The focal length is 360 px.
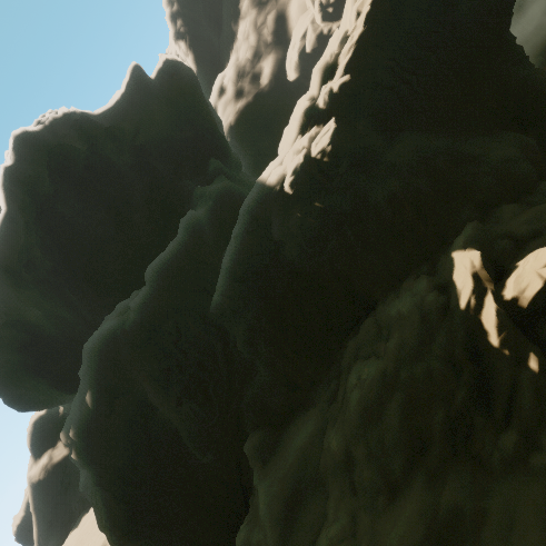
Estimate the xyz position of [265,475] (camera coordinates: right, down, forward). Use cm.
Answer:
(-42, 1158, 1998)

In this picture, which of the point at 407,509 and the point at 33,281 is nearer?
the point at 407,509

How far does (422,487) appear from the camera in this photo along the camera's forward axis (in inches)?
507

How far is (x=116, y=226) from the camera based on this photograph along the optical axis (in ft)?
130

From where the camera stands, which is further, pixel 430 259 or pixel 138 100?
pixel 138 100

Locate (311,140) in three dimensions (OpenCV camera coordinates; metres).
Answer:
(2.30, -7.68, 20.95)

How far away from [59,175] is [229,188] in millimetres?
18064

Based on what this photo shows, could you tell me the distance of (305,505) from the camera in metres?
17.1

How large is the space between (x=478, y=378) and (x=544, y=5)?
3526 centimetres

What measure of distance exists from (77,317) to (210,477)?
24.9 m

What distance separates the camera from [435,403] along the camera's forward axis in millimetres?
13494

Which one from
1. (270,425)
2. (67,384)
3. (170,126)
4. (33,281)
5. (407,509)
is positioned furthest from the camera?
(170,126)

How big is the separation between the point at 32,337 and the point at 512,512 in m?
47.6

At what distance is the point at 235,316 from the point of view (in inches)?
924

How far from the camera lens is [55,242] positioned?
3673 cm

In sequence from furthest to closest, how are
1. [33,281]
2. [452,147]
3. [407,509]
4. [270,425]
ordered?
1. [33,281]
2. [270,425]
3. [452,147]
4. [407,509]

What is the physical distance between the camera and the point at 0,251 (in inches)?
1493

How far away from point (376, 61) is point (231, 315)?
56.4 ft

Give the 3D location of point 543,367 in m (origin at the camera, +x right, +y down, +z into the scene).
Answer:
(8.91, 3.13, 11.41)

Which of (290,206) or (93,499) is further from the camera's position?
(93,499)

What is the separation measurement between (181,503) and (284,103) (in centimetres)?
7552

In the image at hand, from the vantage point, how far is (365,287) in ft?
63.9

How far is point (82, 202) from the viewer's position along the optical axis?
38.3 metres
